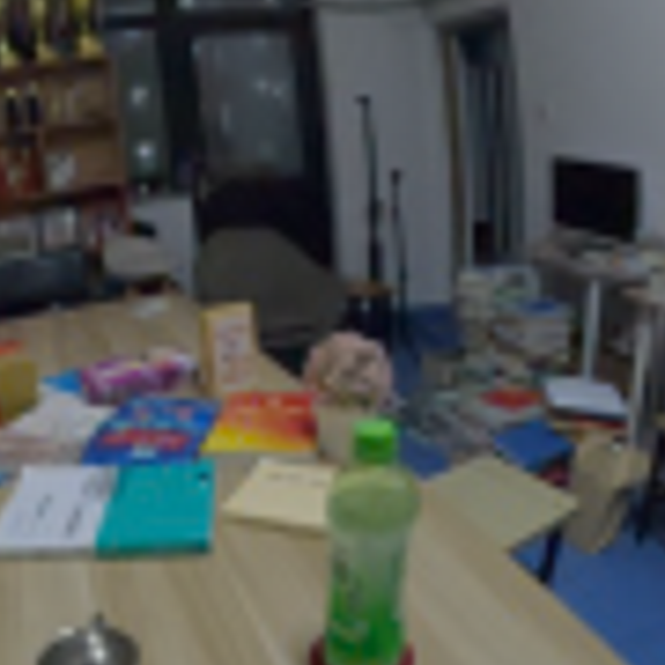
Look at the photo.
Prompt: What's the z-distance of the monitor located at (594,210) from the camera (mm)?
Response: 2831 mm

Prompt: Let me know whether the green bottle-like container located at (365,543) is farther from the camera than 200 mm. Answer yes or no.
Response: yes

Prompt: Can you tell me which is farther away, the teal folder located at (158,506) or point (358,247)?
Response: point (358,247)

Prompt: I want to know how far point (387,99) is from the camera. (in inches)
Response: 150 in

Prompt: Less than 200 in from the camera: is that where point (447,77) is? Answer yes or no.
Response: yes

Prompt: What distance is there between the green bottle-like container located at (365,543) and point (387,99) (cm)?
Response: 376 cm

